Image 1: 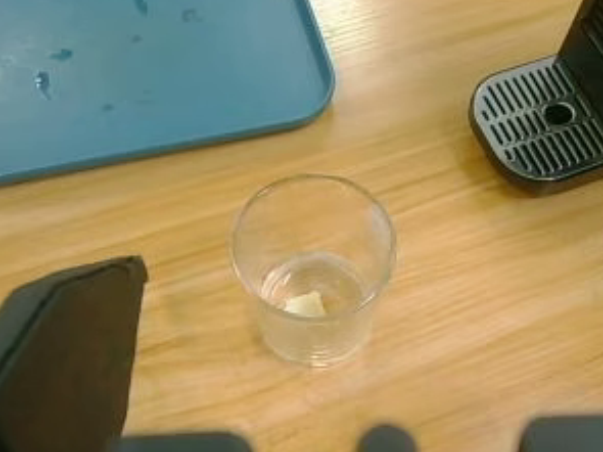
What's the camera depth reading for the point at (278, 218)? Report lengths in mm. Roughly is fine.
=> 293
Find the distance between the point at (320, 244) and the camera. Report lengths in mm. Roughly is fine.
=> 351
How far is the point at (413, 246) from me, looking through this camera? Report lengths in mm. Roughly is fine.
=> 357
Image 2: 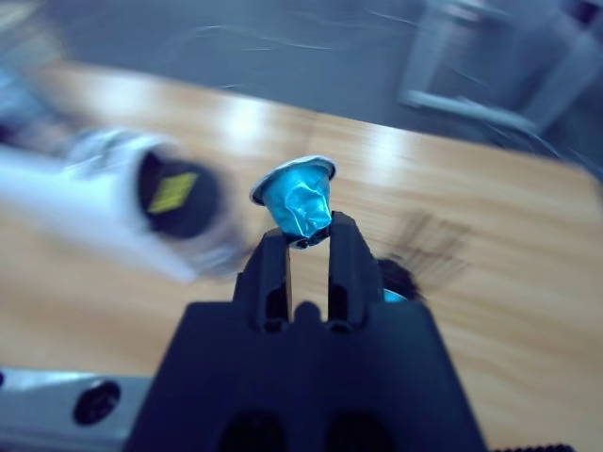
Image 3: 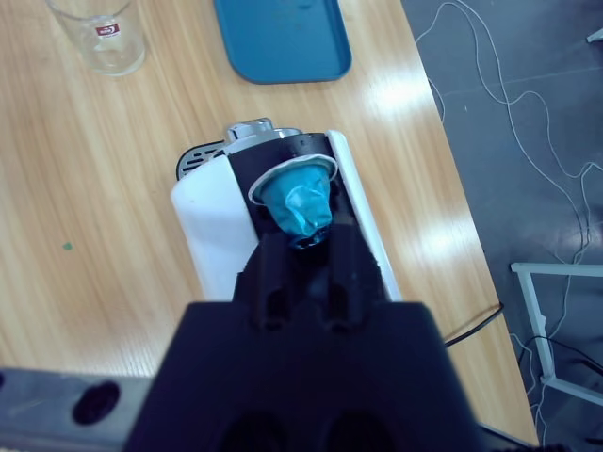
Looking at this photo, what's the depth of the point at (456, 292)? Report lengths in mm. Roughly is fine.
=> 435
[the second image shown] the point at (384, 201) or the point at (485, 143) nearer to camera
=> point at (384, 201)
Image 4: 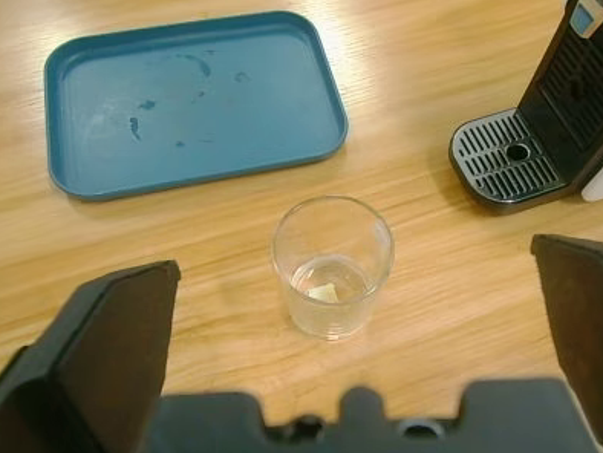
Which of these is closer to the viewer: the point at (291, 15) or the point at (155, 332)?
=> point at (155, 332)
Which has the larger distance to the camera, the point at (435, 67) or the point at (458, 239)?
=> point at (435, 67)
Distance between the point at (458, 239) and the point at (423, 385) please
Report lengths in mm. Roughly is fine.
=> 122
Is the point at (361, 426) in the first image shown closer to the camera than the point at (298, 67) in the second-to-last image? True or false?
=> True.
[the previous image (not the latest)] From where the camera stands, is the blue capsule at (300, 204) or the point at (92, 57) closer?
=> blue capsule at (300, 204)
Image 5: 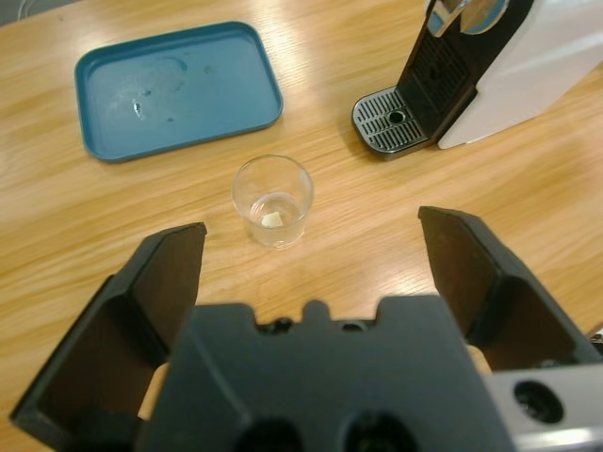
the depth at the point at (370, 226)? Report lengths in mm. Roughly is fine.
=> 331
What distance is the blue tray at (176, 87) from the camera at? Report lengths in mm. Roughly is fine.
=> 356
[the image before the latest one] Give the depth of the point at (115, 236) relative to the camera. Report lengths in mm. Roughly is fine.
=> 366
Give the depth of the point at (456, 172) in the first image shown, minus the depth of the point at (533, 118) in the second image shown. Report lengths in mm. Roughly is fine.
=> -1301
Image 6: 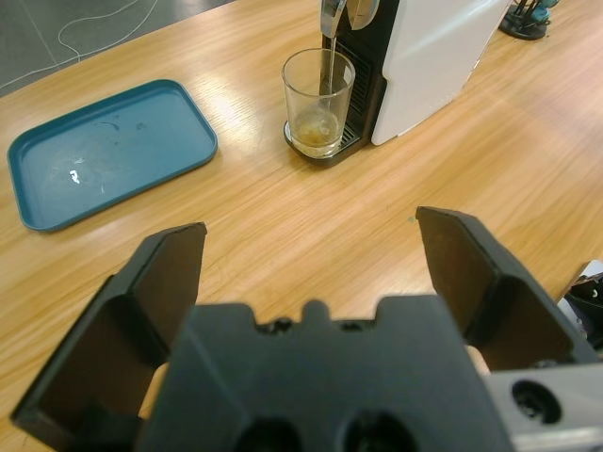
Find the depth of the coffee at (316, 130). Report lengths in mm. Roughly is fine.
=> 303
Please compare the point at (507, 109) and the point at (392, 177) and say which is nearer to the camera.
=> point at (392, 177)
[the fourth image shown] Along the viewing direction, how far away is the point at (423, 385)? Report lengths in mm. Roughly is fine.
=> 300
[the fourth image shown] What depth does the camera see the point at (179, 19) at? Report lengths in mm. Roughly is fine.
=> 478
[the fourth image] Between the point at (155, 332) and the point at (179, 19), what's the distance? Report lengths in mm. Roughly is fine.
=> 437
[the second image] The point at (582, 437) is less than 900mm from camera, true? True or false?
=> True.
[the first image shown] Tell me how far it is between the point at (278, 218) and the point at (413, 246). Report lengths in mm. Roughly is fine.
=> 102
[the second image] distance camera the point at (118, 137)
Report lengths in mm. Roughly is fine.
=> 256
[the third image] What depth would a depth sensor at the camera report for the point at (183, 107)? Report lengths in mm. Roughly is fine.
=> 312
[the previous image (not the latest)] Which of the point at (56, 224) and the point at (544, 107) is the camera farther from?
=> point at (544, 107)
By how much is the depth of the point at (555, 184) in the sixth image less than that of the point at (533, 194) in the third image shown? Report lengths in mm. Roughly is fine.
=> 1322
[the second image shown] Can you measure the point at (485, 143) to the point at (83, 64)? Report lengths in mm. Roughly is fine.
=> 2515
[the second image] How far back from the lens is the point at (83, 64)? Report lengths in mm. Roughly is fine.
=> 1737
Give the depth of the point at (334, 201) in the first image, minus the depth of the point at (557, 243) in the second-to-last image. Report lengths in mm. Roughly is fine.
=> -54
